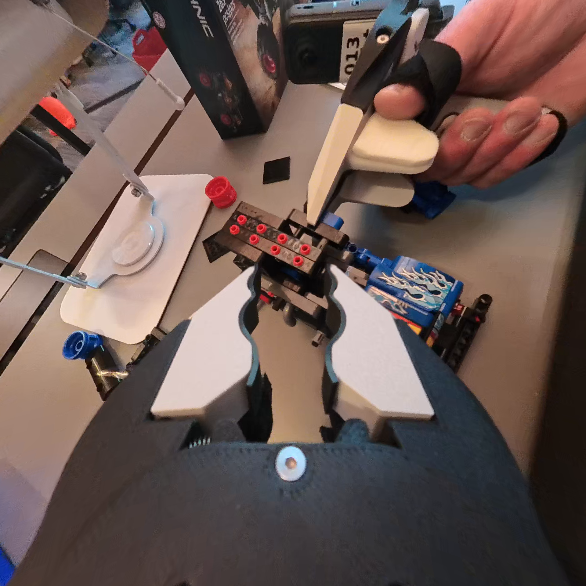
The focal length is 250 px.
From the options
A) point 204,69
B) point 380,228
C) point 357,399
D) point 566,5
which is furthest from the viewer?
point 204,69

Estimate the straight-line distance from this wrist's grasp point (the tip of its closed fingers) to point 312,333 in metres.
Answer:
0.079

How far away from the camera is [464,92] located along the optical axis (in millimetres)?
148

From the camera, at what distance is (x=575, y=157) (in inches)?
7.69

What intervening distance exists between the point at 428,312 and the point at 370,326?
0.226 ft

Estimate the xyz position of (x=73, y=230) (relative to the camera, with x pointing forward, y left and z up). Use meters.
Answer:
(0.378, 0.337, 0.095)

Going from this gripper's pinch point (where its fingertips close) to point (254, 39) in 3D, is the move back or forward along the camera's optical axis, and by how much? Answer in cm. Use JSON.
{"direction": "forward", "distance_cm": 11.6}

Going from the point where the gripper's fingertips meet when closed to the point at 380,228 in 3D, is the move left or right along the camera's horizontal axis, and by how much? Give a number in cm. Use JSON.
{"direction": "right", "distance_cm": 8.0}

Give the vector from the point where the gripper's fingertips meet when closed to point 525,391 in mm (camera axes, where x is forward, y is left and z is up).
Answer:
(3, -146, -78)

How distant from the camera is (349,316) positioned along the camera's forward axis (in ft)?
0.308

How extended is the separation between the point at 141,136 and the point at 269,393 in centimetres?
47.3

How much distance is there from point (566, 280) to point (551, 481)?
0.412 ft

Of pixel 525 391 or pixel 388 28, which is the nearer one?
pixel 388 28

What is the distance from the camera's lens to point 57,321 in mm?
314

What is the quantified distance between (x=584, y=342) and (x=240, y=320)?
198mm

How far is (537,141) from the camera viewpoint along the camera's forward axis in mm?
138

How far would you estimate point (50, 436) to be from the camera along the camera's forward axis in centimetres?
25.3

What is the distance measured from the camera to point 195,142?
0.362 m

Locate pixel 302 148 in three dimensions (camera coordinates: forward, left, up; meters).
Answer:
(0.291, -0.011, 0.171)

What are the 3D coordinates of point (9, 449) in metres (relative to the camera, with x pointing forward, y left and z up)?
(0.263, 0.304, -0.168)

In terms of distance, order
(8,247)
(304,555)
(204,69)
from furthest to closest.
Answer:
(8,247) > (204,69) > (304,555)

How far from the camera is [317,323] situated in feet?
0.490

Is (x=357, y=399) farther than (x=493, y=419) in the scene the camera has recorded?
No

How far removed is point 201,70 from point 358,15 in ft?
0.580

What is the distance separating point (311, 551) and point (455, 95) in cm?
21.7

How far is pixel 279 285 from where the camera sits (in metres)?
0.151

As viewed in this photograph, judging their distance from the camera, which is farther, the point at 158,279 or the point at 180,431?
the point at 158,279
